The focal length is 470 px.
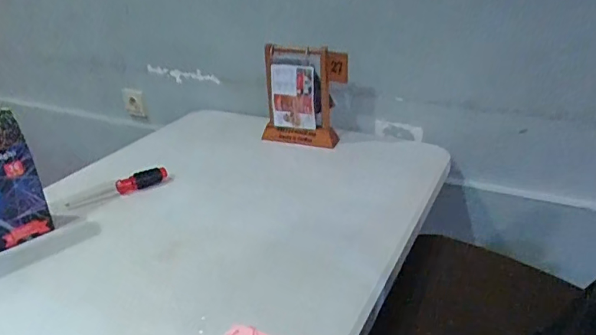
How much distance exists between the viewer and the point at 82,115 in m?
1.869

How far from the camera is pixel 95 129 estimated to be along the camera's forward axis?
1.877 meters

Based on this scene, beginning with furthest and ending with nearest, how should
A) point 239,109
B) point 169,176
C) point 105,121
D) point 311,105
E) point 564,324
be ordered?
point 105,121 → point 239,109 → point 311,105 → point 169,176 → point 564,324

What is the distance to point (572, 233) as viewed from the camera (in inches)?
40.15

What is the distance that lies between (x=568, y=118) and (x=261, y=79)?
0.725m

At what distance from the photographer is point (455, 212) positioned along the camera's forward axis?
1072 millimetres

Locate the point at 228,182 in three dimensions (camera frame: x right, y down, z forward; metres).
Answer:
(-0.140, 0.030, 0.954)

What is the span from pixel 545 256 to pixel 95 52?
5.118 ft

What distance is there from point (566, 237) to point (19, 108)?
210.4 cm

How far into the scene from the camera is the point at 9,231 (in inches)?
31.43

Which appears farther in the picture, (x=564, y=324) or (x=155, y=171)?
(x=155, y=171)

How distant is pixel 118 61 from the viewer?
1643 millimetres

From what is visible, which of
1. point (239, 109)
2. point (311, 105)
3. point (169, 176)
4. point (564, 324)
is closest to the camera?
point (564, 324)

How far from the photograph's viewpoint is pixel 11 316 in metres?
0.692

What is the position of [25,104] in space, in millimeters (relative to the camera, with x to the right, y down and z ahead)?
(-1169, -269, 2019)

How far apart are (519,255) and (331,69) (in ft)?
1.970

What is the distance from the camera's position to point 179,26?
4.453 ft

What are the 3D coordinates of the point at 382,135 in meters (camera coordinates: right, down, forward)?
(0.196, -0.075, 1.101)

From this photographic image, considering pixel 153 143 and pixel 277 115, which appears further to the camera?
pixel 277 115

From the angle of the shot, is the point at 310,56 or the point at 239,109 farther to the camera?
the point at 239,109

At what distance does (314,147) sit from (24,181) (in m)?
0.572

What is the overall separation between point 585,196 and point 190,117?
0.898 metres

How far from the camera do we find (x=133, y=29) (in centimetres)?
152.1
